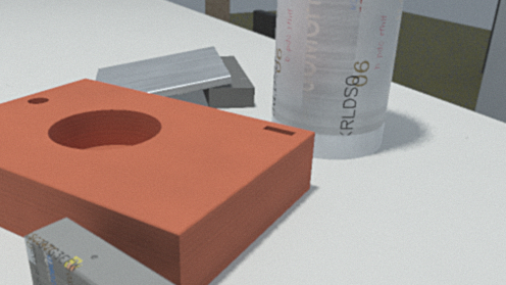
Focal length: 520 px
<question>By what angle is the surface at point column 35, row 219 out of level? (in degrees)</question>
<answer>About 90 deg</answer>
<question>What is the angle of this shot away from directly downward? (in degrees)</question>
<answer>About 67 deg</answer>
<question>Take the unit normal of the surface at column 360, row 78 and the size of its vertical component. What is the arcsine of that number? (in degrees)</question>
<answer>About 0 deg</answer>
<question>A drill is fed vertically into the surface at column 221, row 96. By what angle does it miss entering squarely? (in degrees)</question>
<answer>About 90 deg</answer>
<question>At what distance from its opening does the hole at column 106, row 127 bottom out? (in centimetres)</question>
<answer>About 2 centimetres</answer>
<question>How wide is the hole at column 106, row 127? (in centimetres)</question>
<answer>About 5 centimetres</answer>
